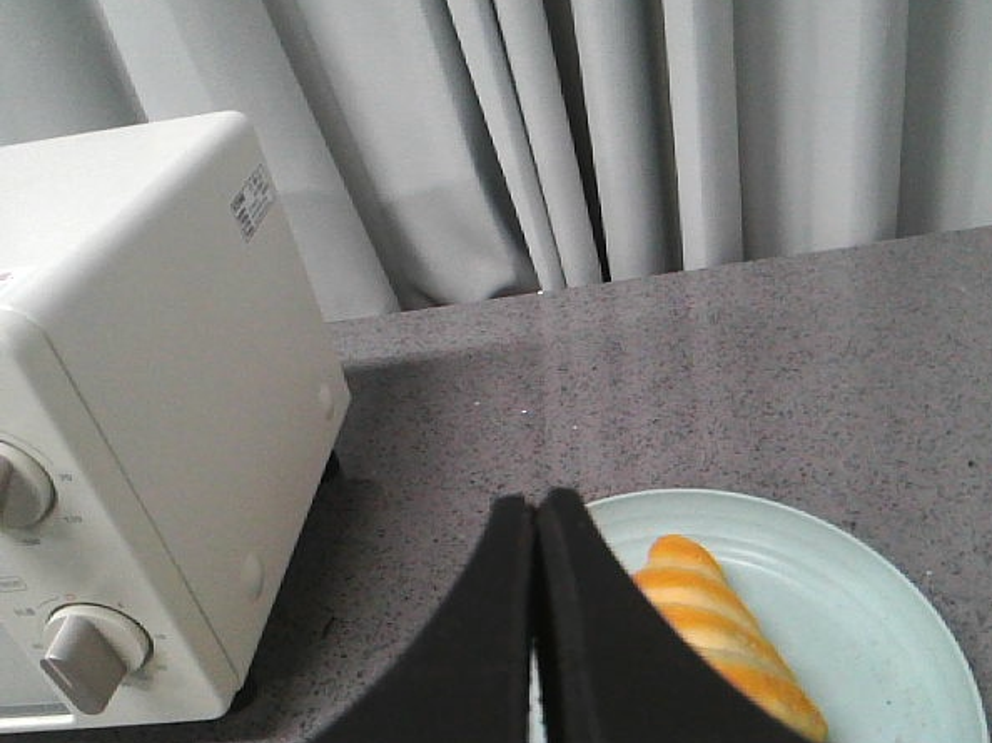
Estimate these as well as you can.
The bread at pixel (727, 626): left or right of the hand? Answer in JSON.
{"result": "right"}
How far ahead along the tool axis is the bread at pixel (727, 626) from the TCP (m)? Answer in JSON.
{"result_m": 0.142}
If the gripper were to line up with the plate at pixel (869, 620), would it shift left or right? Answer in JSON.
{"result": "right"}
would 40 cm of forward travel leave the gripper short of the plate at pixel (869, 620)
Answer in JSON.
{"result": false}
